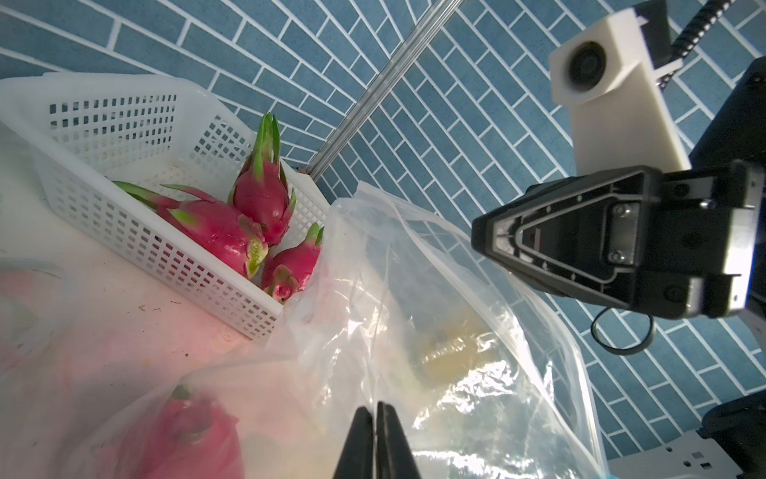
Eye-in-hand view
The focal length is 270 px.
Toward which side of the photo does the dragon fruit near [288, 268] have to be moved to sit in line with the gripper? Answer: right
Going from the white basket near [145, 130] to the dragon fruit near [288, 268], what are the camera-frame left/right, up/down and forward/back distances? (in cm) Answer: right: 18.4 cm, down: 16.4 cm, back: 0.6 cm
